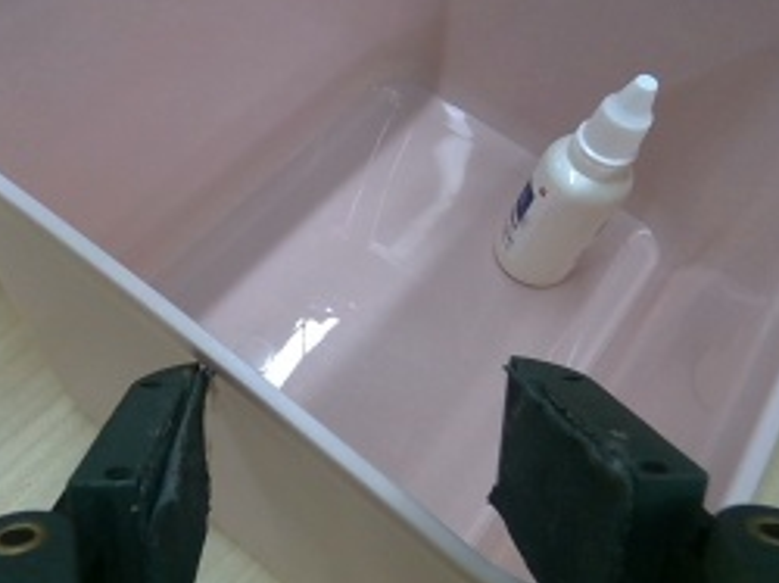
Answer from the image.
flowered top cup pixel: not in the image
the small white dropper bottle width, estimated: 2.9 cm
